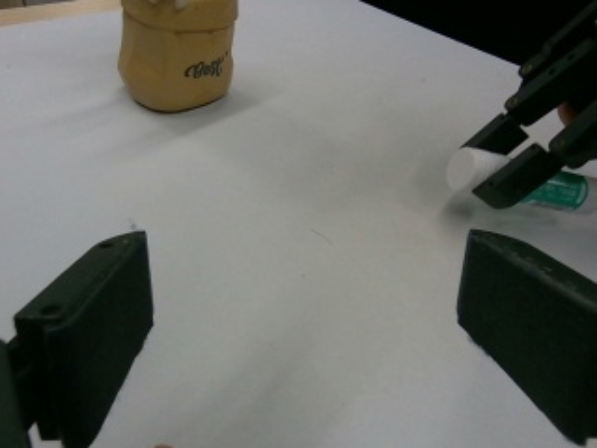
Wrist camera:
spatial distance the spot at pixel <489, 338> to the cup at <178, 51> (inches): 9.8
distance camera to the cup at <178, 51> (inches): 10.2
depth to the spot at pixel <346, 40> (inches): 18.3
